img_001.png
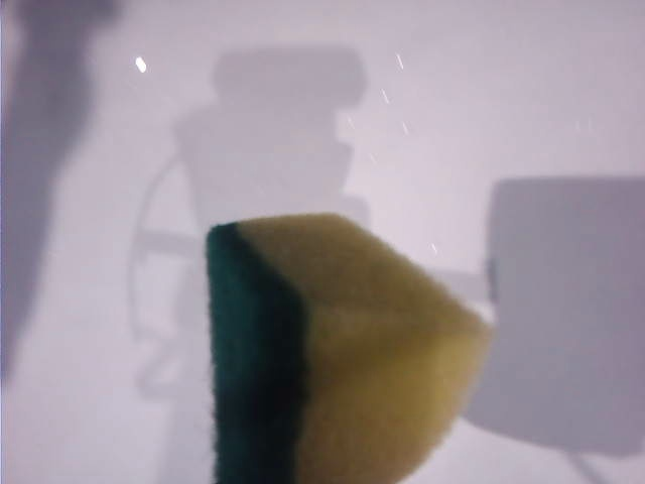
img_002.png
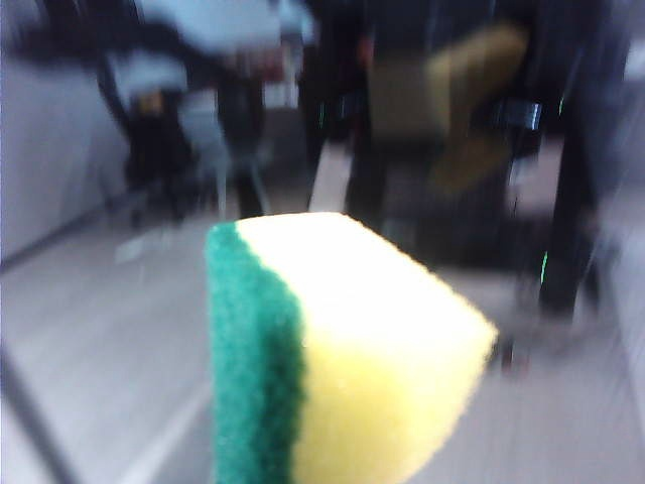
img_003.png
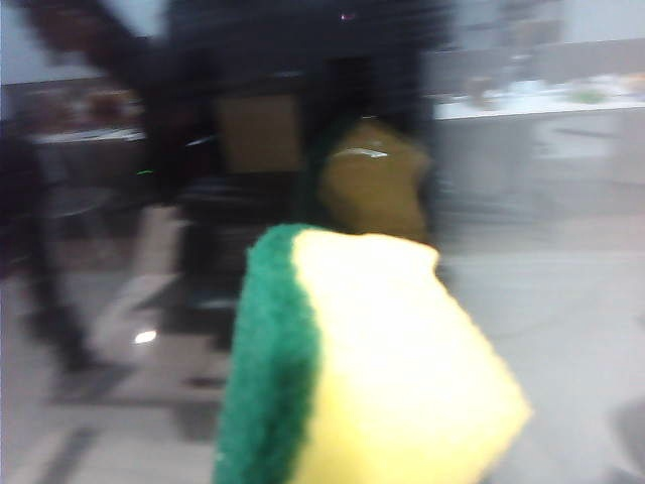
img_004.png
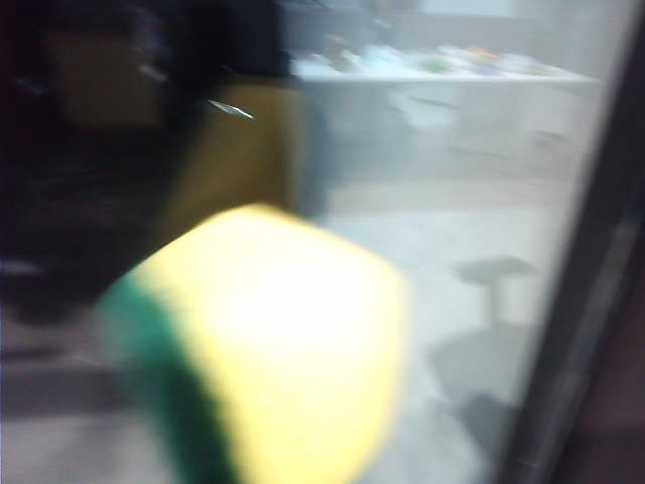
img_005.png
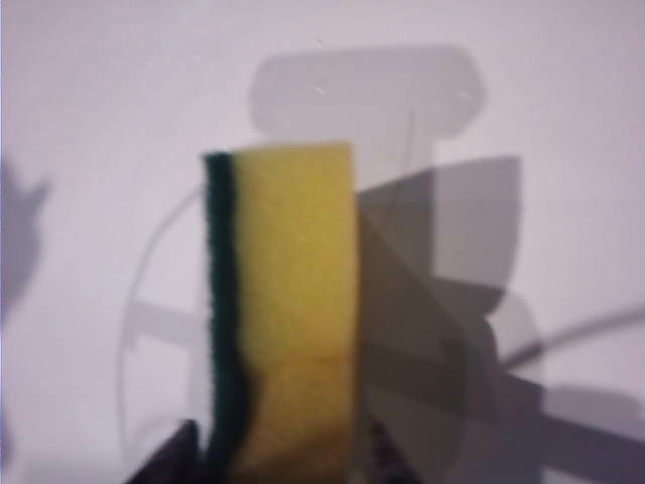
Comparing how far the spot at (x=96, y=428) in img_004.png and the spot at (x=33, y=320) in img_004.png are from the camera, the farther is the spot at (x=33, y=320) in img_004.png.
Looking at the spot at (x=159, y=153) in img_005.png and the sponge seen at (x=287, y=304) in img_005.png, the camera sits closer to the sponge seen at (x=287, y=304) in img_005.png.
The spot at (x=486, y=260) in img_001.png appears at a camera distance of 211 mm.
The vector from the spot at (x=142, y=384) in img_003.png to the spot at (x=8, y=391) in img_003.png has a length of 307 mm.
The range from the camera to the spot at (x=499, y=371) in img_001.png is 205 mm.
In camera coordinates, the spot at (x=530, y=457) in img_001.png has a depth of 196 mm.
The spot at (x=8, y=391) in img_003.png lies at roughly 952 mm from the camera.
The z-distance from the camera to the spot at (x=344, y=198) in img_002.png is 1372 mm.
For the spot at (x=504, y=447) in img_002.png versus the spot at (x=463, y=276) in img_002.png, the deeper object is the spot at (x=463, y=276) in img_002.png.
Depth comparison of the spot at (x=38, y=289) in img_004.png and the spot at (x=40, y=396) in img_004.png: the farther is the spot at (x=38, y=289) in img_004.png.
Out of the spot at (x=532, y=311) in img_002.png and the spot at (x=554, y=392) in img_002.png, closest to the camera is the spot at (x=554, y=392) in img_002.png.
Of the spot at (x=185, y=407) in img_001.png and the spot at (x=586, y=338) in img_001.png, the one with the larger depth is the spot at (x=185, y=407) in img_001.png.
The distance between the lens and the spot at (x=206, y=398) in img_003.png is 855 mm.
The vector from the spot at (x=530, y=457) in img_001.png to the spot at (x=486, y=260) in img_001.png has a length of 85 mm.
